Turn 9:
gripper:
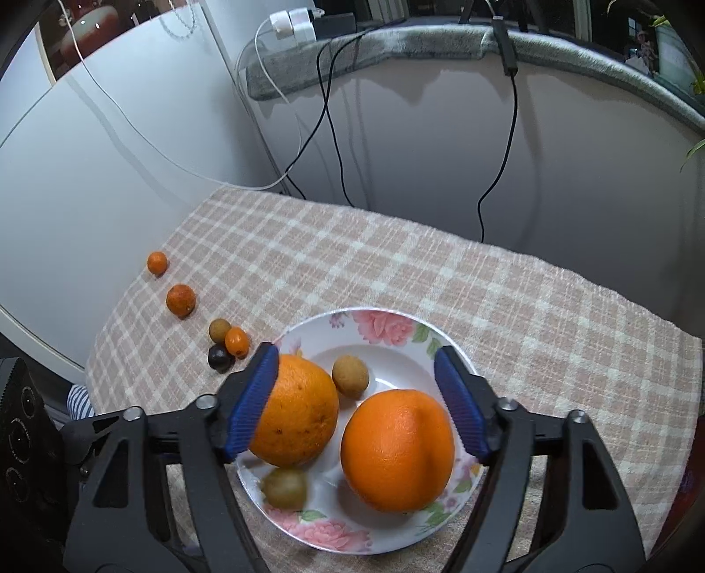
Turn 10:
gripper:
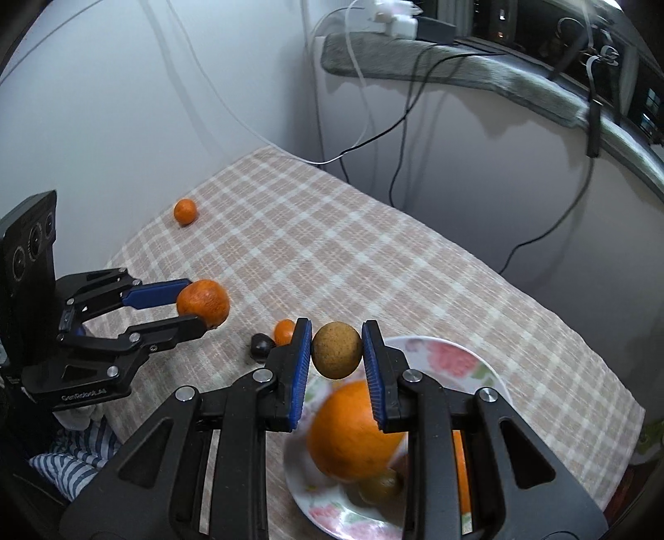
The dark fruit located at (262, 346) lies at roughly 0.21 meters from the camera.
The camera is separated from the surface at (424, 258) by 0.27 meters.
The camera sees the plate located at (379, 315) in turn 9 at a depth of 0.20 meters.
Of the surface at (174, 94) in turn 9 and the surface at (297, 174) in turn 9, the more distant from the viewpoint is the surface at (297, 174) in turn 9.
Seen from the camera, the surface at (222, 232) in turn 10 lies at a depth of 0.32 meters.
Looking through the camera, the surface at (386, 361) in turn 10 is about 0.09 meters away.
